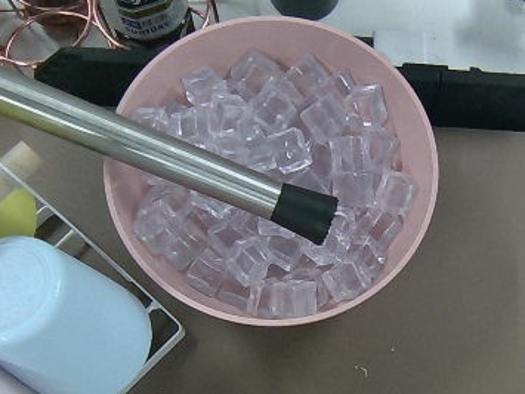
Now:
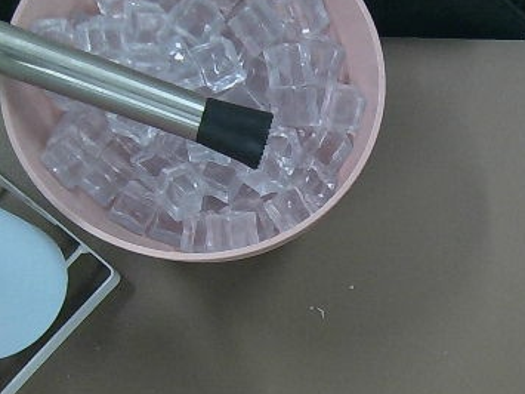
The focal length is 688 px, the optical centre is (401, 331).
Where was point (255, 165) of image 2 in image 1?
[319, 242]
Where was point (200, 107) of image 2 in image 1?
[276, 191]
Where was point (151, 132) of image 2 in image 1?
[227, 208]
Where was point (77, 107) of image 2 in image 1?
[165, 184]
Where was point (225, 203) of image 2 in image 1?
[286, 271]
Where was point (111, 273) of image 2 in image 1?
[179, 328]
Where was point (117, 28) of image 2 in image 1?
[205, 118]
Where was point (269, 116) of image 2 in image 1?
[335, 200]
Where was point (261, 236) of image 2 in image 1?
[317, 302]
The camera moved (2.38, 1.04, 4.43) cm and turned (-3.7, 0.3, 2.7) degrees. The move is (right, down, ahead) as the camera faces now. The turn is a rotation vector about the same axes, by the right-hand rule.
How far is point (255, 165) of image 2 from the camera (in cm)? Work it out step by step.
In image 1: (319, 242)
Lens distortion: small
Corrected for the turn = (319, 242) rotated by (3.7, -0.3, -2.7) degrees = (309, 200)
Parallax in x = 309 - 255 = 54 px
Pixels from centre = 309 - 401 = -92 px
Depth = (focal length * move right - pixels from centre * move ahead) / parallax = (688 * 2.38 - (-92) * 4.43) / 54 = (1637.44 - (-407.56)) / 54 = 2045 / 54 = 37.9 cm
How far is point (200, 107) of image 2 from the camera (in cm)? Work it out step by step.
In image 1: (276, 191)
Lens distortion: small
Corrected for the turn = (276, 191) rotated by (3.7, -0.3, -2.7) degrees = (263, 150)
Parallax in x = 263 - 200 = 63 px
Pixels from centre = 263 - 401 = -138 px
Depth = (focal length * move right - pixels from centre * move ahead) / parallax = (688 * 2.38 - (-138) * 4.43) / 63 = (1637.44 - (-611.34)) / 63 = 2248.78 / 63 = 35.7 cm
